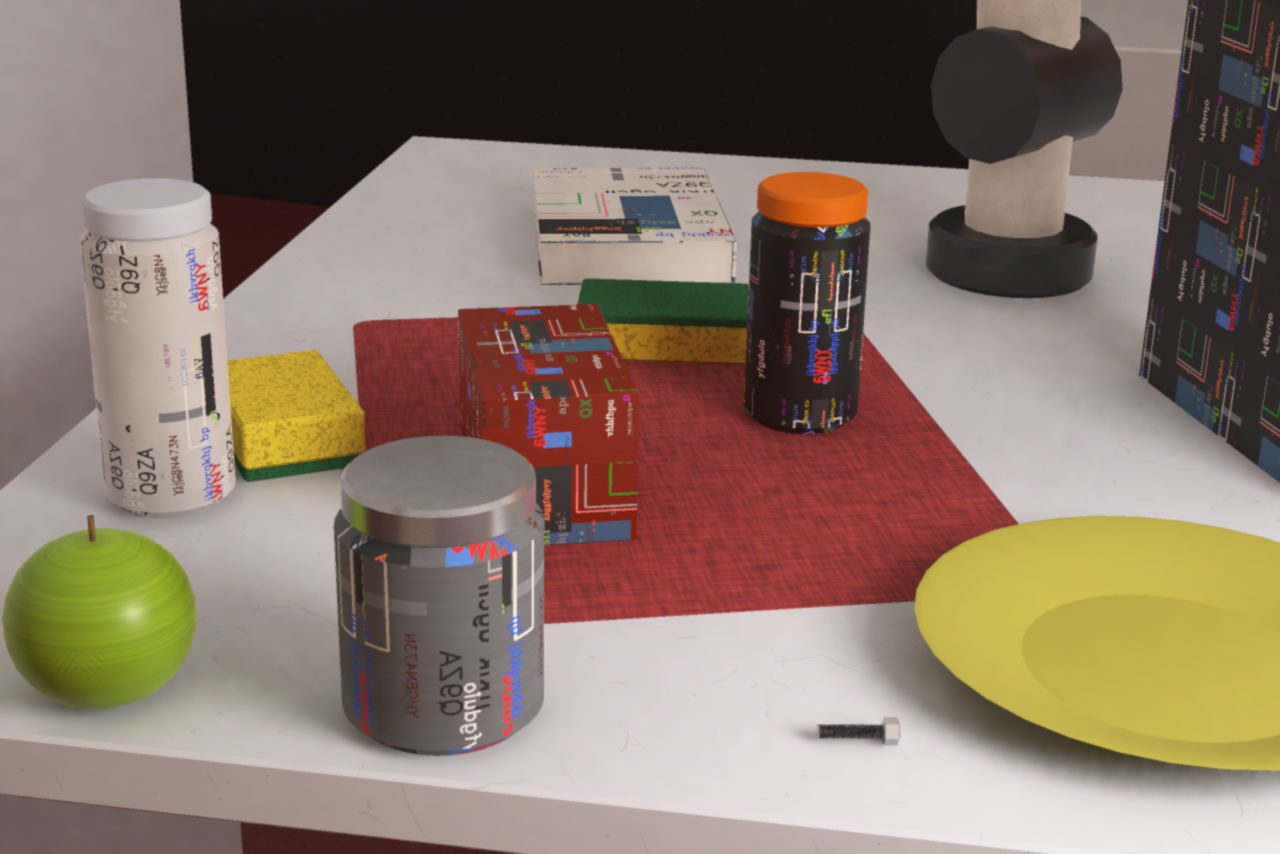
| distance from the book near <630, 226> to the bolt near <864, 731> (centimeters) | 60.1 |
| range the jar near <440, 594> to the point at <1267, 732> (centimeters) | 32.3 |
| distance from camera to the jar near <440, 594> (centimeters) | 67.0 |
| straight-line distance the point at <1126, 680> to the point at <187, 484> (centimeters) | 43.5 |
